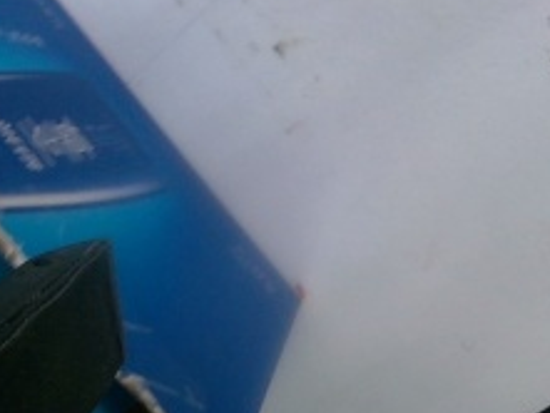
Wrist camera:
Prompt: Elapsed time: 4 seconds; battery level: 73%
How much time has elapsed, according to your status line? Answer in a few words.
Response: 4 seconds

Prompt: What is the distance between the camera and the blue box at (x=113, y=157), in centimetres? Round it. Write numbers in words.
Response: twenty-three centimetres

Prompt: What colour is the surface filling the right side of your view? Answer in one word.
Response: White

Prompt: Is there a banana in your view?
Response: No, there is no banana in view.

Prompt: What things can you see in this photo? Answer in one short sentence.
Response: I can see a blue printed item that looks like a box or bag, a dark gripper finger and a pale surface.

